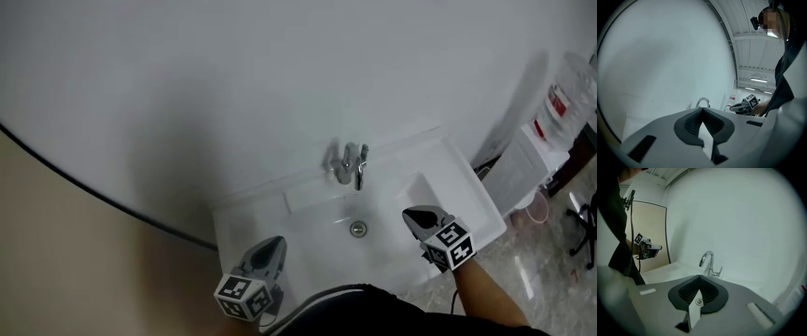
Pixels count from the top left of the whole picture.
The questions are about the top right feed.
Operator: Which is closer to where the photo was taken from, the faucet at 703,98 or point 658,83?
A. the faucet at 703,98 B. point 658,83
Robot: B
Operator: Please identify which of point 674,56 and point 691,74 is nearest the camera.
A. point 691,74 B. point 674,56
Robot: B
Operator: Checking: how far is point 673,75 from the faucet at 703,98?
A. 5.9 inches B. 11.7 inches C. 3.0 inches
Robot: B
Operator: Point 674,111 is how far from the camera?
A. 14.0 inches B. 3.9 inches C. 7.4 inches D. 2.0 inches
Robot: A
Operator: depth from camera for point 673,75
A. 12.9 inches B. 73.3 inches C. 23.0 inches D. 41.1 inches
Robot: A
